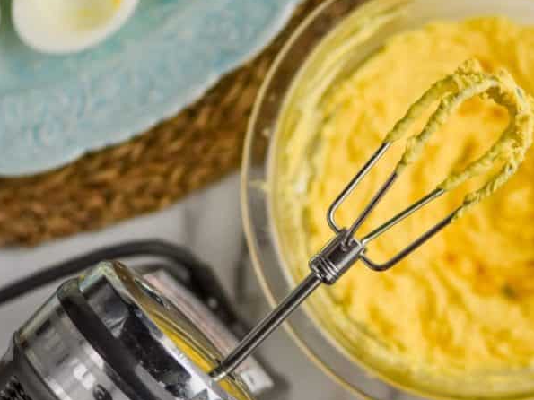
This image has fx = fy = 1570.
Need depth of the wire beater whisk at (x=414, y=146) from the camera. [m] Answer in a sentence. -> Along the camera's viewing axis, the wire beater whisk at (x=414, y=146) is 0.511 metres out.
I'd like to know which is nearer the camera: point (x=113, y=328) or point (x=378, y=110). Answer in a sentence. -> Of point (x=113, y=328) and point (x=378, y=110), the lower depth value goes to point (x=113, y=328).
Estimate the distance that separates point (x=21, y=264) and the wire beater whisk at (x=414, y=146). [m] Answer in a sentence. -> As the crow flies, point (x=21, y=264) to the wire beater whisk at (x=414, y=146) is 0.228 metres.
